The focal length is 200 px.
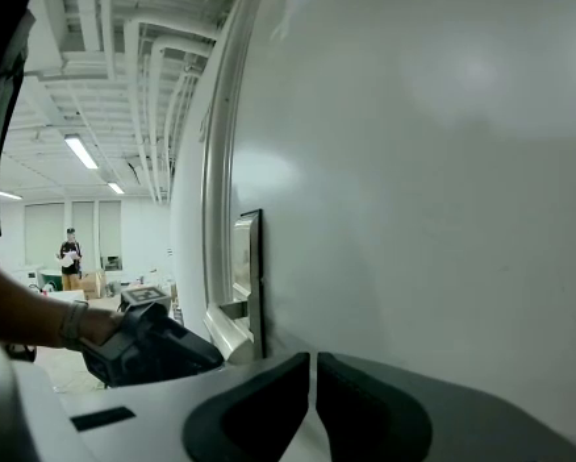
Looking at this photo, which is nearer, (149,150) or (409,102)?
(409,102)

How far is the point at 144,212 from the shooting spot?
14.431 ft

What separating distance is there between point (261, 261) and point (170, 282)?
11.174 feet

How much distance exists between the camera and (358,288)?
0.393 ft

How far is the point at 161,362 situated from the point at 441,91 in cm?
37.1

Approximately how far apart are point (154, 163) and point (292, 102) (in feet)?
10.647

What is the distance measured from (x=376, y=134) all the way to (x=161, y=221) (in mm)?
5520

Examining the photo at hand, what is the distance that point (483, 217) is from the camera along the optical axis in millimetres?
61

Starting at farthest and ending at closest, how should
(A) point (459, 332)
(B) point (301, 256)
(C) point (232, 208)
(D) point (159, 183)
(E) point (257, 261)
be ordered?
(D) point (159, 183) → (C) point (232, 208) → (E) point (257, 261) → (B) point (301, 256) → (A) point (459, 332)

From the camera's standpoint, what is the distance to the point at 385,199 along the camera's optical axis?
0.346 feet

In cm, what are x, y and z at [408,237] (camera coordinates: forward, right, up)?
(9.3, 6.2, -0.2)

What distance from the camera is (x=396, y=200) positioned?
10.0 cm

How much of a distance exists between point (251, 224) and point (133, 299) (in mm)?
210

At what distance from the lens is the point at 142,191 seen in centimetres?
438.0

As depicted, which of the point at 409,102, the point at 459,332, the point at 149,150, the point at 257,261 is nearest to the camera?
the point at 459,332

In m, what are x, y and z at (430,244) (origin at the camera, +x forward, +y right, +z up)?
(0.082, 0.069, -0.005)

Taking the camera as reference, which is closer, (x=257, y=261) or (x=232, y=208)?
(x=257, y=261)

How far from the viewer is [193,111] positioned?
112.6 centimetres

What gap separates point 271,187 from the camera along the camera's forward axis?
225mm

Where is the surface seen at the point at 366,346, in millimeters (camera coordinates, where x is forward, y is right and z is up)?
(110, 50, -75)

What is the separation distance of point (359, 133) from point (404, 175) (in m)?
0.047

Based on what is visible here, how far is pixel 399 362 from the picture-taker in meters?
0.089
